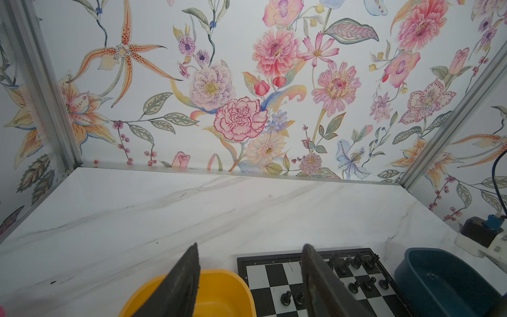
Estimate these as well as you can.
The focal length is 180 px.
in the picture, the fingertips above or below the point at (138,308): Above.
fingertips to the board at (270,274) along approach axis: 13 centimeters.
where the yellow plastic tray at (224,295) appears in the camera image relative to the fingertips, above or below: Below.
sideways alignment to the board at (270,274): 4 centimeters right.
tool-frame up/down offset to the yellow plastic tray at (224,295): 22 centimeters down.
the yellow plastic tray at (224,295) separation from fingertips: 25 centimeters.
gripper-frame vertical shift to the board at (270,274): 24 centimeters down.
